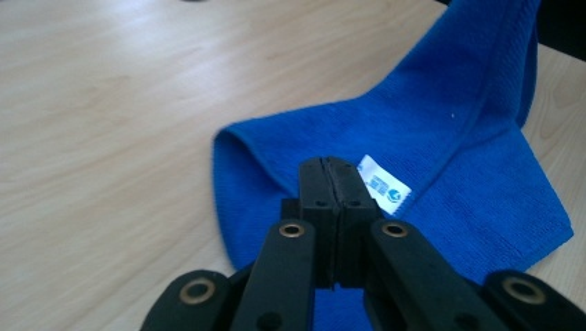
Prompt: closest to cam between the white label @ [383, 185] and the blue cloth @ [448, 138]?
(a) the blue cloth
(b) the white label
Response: b

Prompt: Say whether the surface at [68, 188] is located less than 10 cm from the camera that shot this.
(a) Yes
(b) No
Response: b

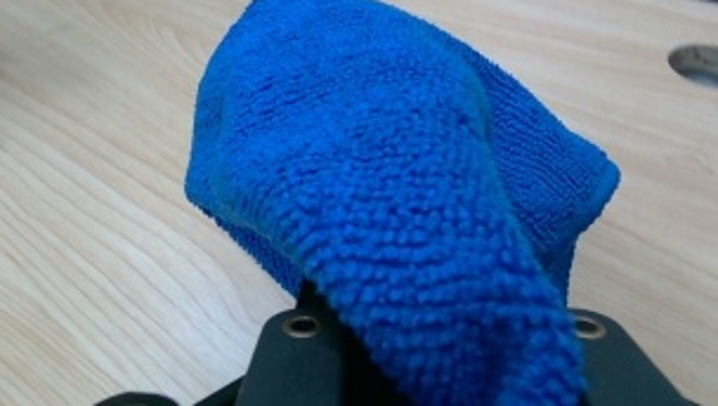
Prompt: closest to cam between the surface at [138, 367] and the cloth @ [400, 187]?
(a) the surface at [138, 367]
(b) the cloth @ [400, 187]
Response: b

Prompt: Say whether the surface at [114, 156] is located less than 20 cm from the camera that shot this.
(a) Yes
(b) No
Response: b

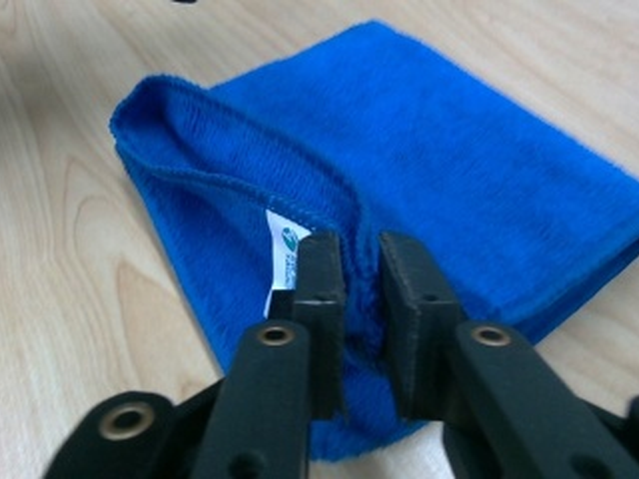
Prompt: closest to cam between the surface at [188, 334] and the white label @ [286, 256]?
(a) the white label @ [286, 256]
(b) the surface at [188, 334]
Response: a

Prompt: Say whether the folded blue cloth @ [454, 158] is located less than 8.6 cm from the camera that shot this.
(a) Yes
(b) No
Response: b

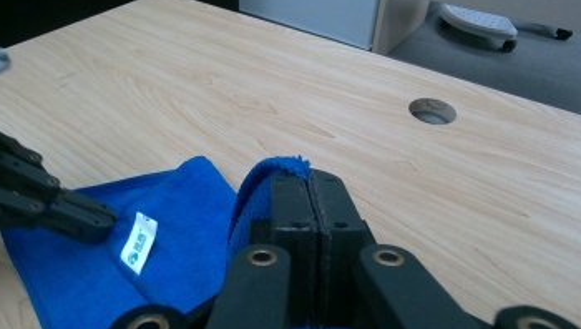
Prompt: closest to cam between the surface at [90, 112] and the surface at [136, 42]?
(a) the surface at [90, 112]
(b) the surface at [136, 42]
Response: a

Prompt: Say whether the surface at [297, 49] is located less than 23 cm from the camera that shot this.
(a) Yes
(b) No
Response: b

